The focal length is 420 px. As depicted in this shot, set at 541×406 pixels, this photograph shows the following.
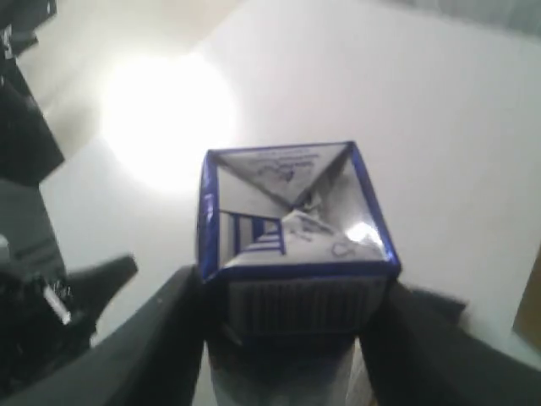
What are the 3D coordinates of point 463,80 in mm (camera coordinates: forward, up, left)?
(638, 157, -295)

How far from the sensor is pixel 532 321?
0.336 metres

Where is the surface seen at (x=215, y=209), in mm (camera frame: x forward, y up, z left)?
(89, -5, 12)

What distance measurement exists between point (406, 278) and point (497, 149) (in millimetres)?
213

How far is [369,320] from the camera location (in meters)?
0.087

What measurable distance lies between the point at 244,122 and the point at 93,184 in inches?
12.73

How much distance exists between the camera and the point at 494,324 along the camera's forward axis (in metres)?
0.428

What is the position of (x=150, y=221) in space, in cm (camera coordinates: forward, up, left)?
(67.7, -6.0, 19.4)

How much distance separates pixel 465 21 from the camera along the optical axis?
0.804 m

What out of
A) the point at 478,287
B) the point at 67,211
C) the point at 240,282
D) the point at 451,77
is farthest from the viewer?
the point at 67,211

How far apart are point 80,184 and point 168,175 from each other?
0.224 m

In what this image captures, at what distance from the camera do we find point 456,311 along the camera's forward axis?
445 mm

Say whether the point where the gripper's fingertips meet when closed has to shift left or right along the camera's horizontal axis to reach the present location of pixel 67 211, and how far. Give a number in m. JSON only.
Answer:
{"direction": "left", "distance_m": 0.384}

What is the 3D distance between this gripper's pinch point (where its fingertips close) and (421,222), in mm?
450

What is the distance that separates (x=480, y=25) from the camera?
0.713m

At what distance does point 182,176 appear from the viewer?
0.716 m

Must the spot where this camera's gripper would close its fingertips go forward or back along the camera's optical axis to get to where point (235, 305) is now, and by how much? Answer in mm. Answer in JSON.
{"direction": "back", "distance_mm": 38}

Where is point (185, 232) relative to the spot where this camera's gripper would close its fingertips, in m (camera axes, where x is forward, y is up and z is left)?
(0.507, -0.041, 0.126)

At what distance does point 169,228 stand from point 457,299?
0.411 m

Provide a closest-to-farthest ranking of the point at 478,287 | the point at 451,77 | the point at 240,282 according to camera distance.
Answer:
the point at 240,282 → the point at 478,287 → the point at 451,77

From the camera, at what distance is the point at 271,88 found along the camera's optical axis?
814 mm

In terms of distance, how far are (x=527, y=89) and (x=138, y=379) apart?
2.173 ft

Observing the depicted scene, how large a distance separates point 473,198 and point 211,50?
70.1 centimetres

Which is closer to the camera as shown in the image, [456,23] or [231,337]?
[231,337]

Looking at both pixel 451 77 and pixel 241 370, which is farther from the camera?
pixel 451 77

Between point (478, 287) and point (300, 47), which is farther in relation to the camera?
point (300, 47)

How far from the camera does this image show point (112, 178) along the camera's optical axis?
808 mm
